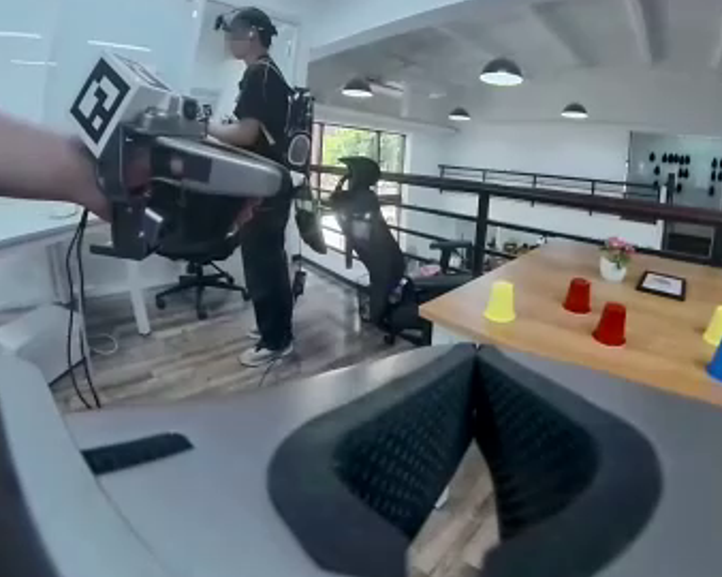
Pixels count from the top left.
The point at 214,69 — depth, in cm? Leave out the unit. 257.7
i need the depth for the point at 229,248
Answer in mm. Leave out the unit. 2579
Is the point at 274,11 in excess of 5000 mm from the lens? No
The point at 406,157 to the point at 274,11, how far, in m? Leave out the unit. 4.841
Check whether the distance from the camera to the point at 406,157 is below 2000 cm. Yes
